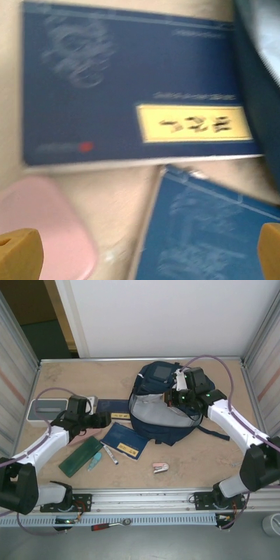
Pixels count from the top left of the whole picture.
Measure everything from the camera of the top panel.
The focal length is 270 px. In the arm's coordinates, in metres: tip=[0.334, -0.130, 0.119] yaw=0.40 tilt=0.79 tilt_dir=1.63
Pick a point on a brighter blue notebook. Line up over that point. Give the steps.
Brighter blue notebook: pixel (204, 252)
Spot straight below the gripper: (100, 226)
Error right in the picture: about 0.073 m
Error up in the picture: about -0.018 m
Picture right, in the arm's axes = (cos(yaw), sin(yaw)) = (cos(0.40), sin(0.40)) = (0.921, 0.389)
Picture up, in the arm's axes = (-sin(yaw), cos(yaw)) = (-0.389, 0.921)
Move = error right * picture right + error up * picture up = 0.073 * (0.921, 0.389) + (-0.018) * (-0.389, 0.921) = (0.074, 0.012) m
New position = tip + move = (0.334, -0.130) + (0.074, 0.012) = (0.408, -0.118) m
Distance to move = sqrt(0.074^2 + 0.012^2) = 0.075 m
Lined up to begin with (within 0.02 m)? 0.075 >= 0.02, so no
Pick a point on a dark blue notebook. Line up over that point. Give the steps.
Dark blue notebook: pixel (127, 91)
Spot straight below the gripper: (100, 226)
Error right in the picture: about 0.011 m
Error up in the picture: about 0.094 m
Picture right, in the arm's axes = (cos(yaw), sin(yaw)) = (cos(0.40), sin(0.40)) = (0.921, 0.389)
Picture up, in the arm's axes = (-sin(yaw), cos(yaw)) = (-0.389, 0.921)
Move = error right * picture right + error up * picture up = 0.011 * (0.921, 0.389) + 0.094 * (-0.389, 0.921) = (-0.026, 0.091) m
New position = tip + move = (0.334, -0.130) + (-0.026, 0.091) = (0.308, -0.039) m
Distance to move = sqrt((-0.026)^2 + 0.091^2) = 0.095 m
Lined up to begin with (within 0.02 m)? 0.095 >= 0.02, so no
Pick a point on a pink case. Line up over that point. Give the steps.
Pink case: pixel (49, 218)
Spot straight below the gripper: (100, 226)
Error right in the picture: about -0.034 m
Error up in the picture: about 0.005 m
Picture right, in the arm's axes = (cos(yaw), sin(yaw)) = (cos(0.40), sin(0.40)) = (0.921, 0.389)
Picture up, in the arm's axes = (-sin(yaw), cos(yaw)) = (-0.389, 0.921)
Move = error right * picture right + error up * picture up = -0.034 * (0.921, 0.389) + 0.005 * (-0.389, 0.921) = (-0.033, -0.009) m
New position = tip + move = (0.334, -0.130) + (-0.033, -0.009) = (0.301, -0.139) m
Distance to move = sqrt((-0.033)^2 + (-0.009)^2) = 0.034 m
Lined up to begin with (within 0.02 m)? 0.034 >= 0.02, so no
